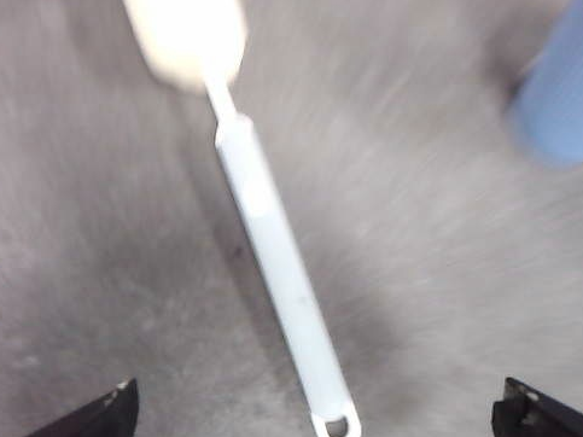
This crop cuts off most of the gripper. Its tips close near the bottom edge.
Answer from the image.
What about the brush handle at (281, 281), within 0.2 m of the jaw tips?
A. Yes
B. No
A.

